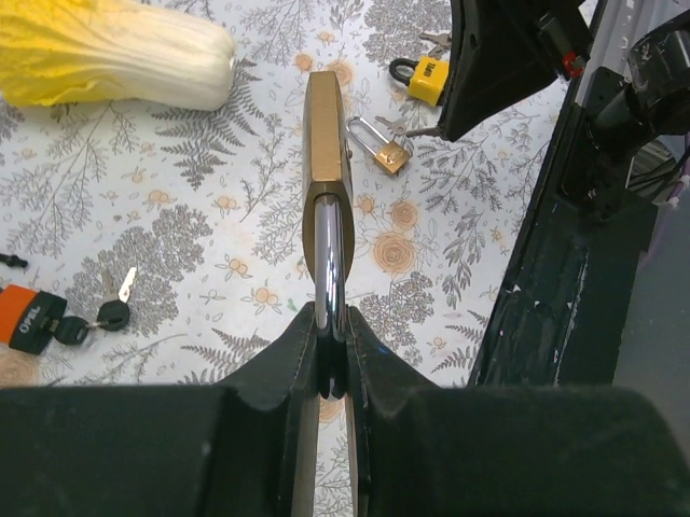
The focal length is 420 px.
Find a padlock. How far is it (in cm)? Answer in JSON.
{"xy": [29, 312], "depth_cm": 30.9}
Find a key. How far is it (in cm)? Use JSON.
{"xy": [113, 312], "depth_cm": 33.0}
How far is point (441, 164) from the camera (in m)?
0.438
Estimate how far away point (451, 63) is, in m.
0.287
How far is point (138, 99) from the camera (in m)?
0.402
